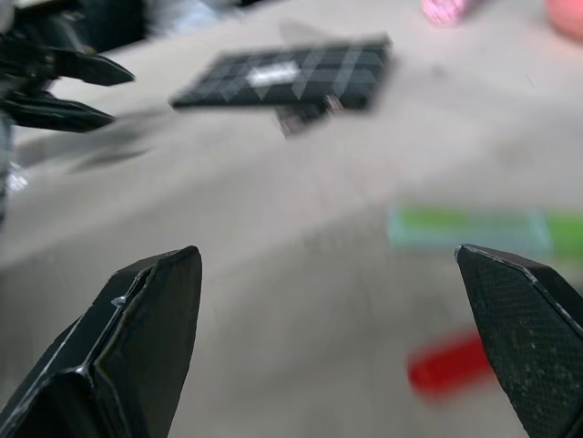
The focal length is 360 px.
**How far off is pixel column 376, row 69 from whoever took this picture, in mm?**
321 mm

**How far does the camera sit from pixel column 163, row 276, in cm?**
7.4 cm

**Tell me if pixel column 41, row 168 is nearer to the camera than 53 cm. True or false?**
True

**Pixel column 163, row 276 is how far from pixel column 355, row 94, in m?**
0.266 m

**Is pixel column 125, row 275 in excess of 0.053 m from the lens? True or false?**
True

